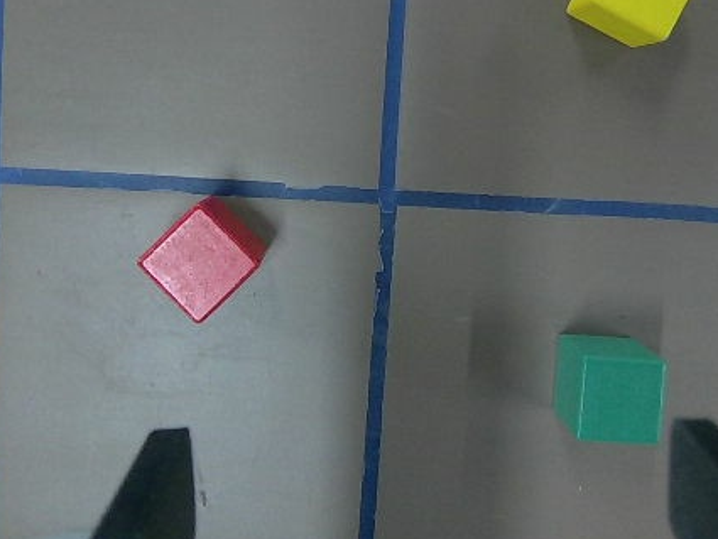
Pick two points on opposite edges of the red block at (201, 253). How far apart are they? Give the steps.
Real size ≈ 5.0 cm
Edges: (173, 225), (238, 289)
Size in the image = √((238 - 173)² + (289 - 225)²) = 91 px
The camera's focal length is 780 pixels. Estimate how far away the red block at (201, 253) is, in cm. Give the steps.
Depth = focal length × real size / size in the image = 780 × 5.0 / 91 = 42.9 cm
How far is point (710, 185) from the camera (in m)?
0.49
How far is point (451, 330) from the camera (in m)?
0.49
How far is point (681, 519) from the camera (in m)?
0.14
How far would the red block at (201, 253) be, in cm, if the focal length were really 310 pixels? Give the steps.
Depth = focal length × real size / size in the image = 310 × 5.0 / 91 = 17.0 cm
